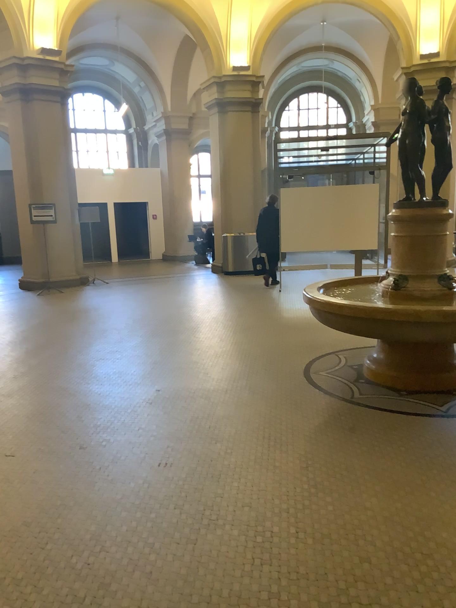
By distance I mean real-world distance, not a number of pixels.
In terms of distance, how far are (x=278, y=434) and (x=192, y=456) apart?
0.63 metres

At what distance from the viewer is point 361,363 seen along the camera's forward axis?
4887 millimetres

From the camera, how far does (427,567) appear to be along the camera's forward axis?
84.0 inches

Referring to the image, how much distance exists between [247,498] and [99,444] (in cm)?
119

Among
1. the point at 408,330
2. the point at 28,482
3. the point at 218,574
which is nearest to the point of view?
the point at 218,574

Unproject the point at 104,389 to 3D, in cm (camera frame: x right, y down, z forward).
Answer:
(-107, 81, 441)

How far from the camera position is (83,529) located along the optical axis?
2.46 metres

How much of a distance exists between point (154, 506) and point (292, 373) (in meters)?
2.30

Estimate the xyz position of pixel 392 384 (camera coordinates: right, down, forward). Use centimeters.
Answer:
(137, 73, 418)

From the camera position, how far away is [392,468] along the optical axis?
9.73 feet

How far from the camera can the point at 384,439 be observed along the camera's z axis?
3.33 meters

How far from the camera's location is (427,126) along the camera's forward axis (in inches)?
173

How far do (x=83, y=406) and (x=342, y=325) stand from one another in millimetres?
2180

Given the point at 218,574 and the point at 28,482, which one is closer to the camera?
the point at 218,574

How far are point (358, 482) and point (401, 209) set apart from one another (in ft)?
7.96

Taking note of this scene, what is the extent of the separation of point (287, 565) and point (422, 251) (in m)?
2.92

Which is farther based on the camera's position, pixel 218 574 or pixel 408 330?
pixel 408 330

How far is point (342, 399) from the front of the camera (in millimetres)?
4020

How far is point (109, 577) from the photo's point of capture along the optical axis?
2.14 m

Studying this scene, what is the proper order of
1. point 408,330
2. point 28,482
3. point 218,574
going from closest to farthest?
point 218,574
point 28,482
point 408,330

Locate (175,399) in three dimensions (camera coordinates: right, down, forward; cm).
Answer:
(-42, 84, 415)

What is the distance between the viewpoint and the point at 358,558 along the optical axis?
7.23 ft
